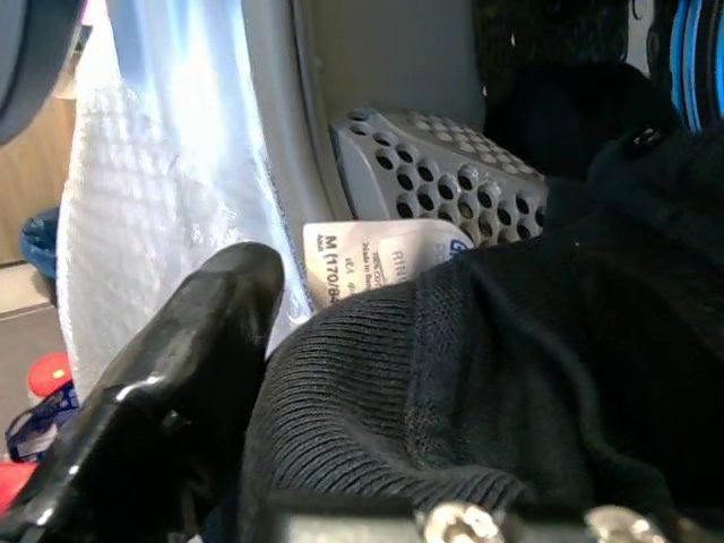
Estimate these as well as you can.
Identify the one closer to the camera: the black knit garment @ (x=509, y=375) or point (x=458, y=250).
the black knit garment @ (x=509, y=375)
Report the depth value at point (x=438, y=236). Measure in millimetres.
131 mm
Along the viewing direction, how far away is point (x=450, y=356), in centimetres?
8.7 cm
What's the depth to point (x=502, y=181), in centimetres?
16.0 cm
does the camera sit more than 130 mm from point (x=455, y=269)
no
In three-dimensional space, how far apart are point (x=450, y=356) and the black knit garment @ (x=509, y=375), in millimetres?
14 mm
